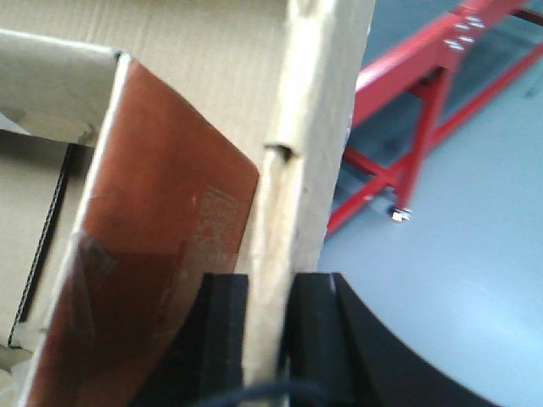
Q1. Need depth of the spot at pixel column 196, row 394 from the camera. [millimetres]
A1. Looks like 70 millimetres.

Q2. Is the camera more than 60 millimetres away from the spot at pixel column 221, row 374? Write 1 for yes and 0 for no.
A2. 1

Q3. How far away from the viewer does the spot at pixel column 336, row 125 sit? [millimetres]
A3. It's roughly 162 millimetres from the lens.

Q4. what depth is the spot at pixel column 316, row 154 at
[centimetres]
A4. The depth is 12.1 centimetres.

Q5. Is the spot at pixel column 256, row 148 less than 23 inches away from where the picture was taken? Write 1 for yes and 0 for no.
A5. 1

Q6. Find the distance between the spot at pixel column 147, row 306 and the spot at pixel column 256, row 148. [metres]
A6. Approximately 0.133 metres.

